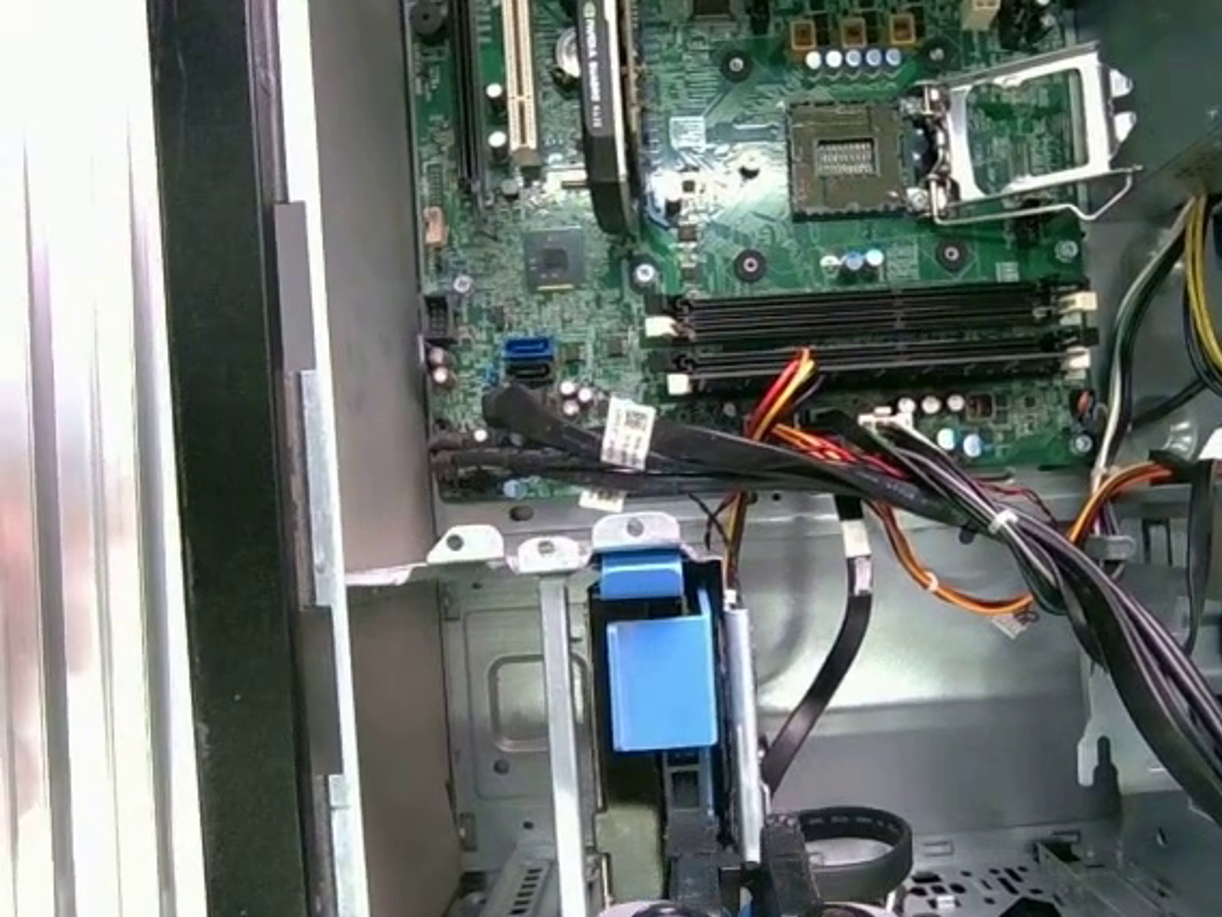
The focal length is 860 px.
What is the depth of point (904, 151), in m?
0.313
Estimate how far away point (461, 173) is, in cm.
30.5
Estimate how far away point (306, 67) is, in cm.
16.1
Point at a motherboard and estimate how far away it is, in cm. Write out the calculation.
Position in the image: (797, 194)
Opposite edges: (418, 234), (1081, 234)
Size in the image = 1081 - 418 = 663 px
True size ≈ 24.4 cm
Distance = focal length × true size / size in the image = 860 × 24.4 / 663 = 31.7 cm
